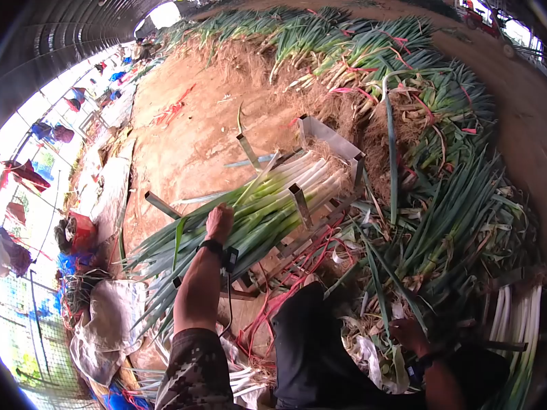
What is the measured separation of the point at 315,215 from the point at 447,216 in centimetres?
56.5

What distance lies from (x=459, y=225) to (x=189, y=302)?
3.079 ft

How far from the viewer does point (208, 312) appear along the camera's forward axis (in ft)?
1.024

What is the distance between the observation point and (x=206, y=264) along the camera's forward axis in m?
0.401

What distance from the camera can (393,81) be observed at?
788mm

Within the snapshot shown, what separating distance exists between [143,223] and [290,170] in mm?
1061

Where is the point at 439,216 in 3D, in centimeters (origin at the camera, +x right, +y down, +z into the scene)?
(67.3, 4.9, 66.0)

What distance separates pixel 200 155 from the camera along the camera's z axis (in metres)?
1.331

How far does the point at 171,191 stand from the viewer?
1.271 meters

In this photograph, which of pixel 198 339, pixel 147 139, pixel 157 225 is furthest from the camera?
pixel 147 139

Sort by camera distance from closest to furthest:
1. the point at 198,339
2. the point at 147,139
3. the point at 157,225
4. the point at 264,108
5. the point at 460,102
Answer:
the point at 198,339
the point at 460,102
the point at 157,225
the point at 264,108
the point at 147,139

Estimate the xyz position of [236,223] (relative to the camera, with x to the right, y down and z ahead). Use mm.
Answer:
(-119, 59, 660)

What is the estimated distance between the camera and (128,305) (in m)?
0.970

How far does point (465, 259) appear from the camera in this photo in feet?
1.844

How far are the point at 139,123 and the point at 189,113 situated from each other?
956 millimetres

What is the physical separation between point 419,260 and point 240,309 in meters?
0.779

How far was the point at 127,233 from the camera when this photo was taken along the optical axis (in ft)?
4.044

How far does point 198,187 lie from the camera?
3.983ft

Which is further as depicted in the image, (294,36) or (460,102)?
(294,36)

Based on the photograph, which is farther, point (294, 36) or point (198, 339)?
point (294, 36)

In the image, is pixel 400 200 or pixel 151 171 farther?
pixel 151 171

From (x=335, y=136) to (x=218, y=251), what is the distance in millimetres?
605

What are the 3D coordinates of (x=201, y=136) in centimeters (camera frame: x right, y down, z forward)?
(-53.7, -50.0, 143.0)
